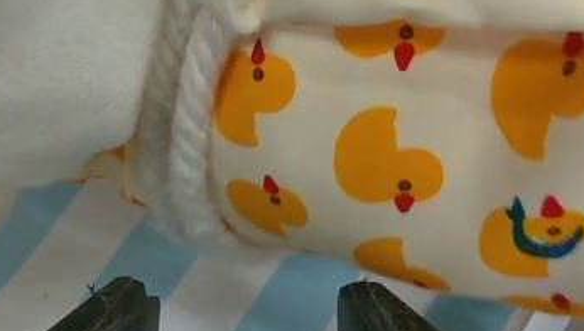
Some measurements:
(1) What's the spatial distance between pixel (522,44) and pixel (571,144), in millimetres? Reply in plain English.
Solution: I'd say 14 mm.
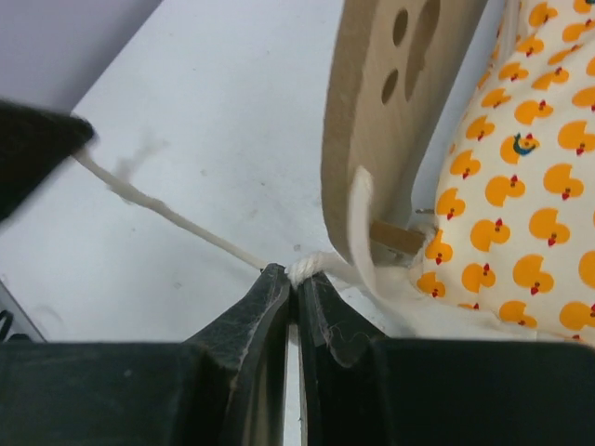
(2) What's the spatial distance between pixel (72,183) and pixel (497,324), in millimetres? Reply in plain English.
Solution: I'd say 477 mm.
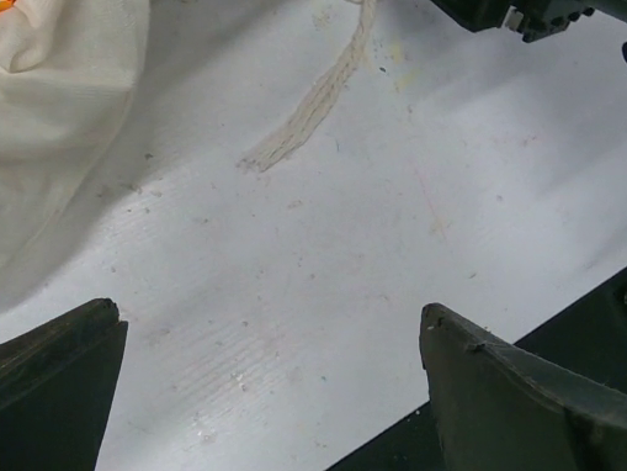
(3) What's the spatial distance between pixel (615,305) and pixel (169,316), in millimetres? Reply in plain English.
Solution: I'd say 319 mm.
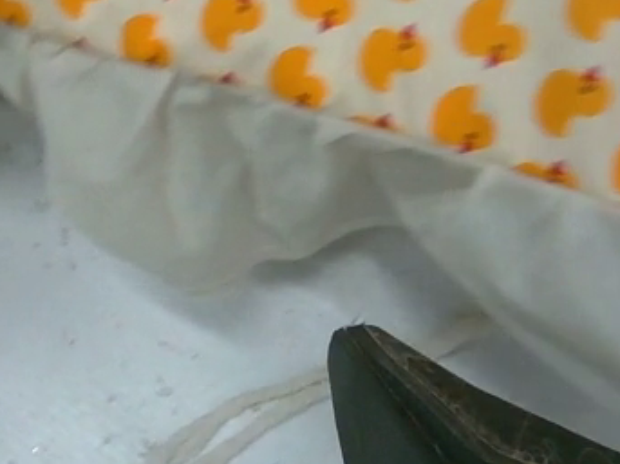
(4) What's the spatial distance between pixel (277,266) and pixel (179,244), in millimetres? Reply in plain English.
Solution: I'd say 81 mm.
